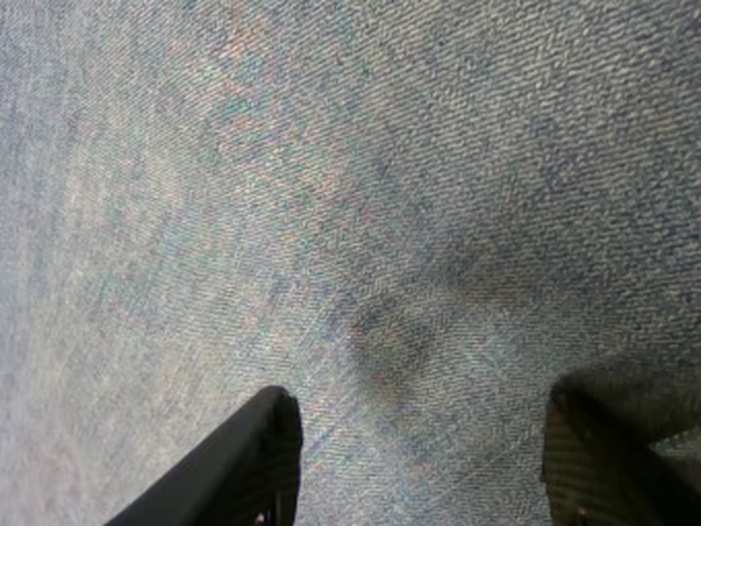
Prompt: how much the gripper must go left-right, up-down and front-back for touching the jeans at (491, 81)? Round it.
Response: Estimate: 1 cm to the right, 5 cm up and 1 cm forward.

